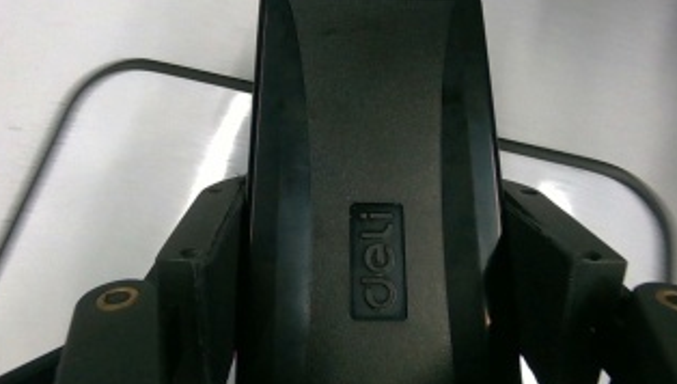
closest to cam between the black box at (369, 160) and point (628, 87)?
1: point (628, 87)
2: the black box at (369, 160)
2
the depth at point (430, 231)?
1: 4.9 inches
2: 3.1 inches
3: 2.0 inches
2
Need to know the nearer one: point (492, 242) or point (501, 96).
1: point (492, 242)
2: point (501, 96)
1
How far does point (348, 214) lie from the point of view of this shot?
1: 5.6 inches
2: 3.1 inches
2
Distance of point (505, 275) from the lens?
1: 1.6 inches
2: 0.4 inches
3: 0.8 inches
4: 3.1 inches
4
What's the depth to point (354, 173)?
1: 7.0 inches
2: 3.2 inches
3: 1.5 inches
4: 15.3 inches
2
